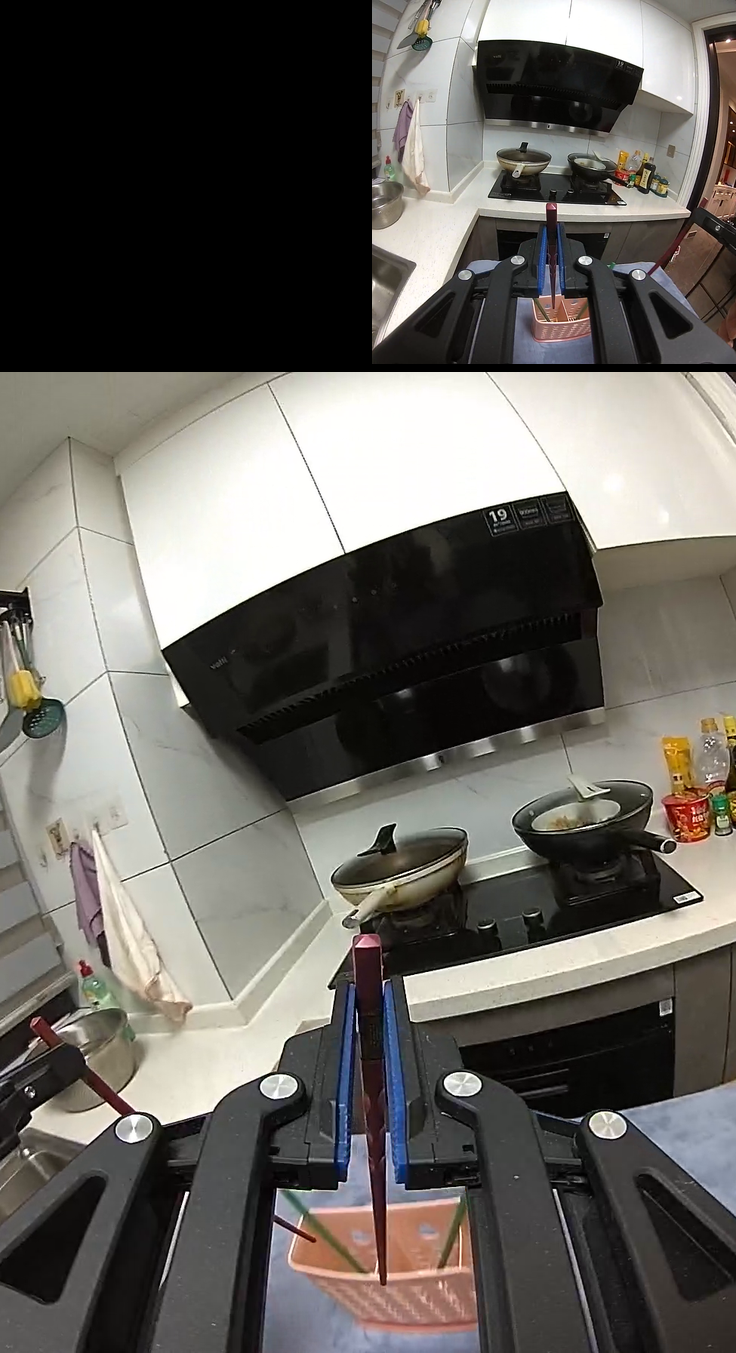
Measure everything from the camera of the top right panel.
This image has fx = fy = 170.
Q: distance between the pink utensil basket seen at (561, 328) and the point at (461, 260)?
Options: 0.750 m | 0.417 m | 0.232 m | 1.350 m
0.417 m

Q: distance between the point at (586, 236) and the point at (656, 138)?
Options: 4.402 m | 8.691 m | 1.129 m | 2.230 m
1.129 m

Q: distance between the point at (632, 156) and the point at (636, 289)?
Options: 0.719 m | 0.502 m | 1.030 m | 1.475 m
1.475 m

